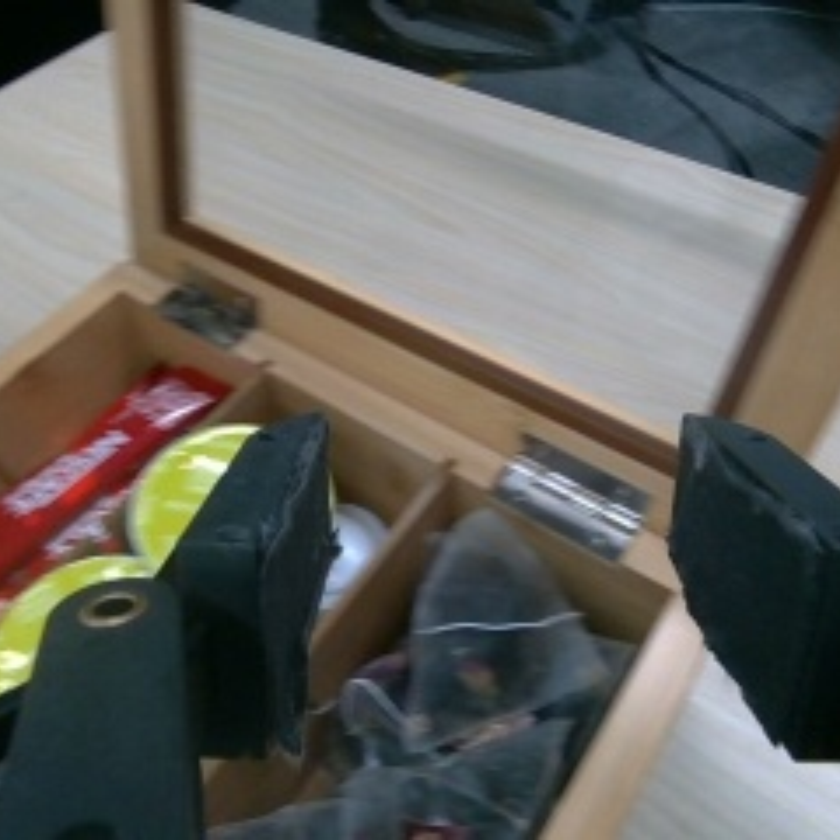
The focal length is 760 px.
Q1. In a 1x2 grid whose cells are indexed by decreasing x, which cell contains the hinge, column 1 or column 0?
A1. column 0

Q2. To find the hinge in a copy of this photo flipped top-to-bottom, should you look on the left or right?
A2. right

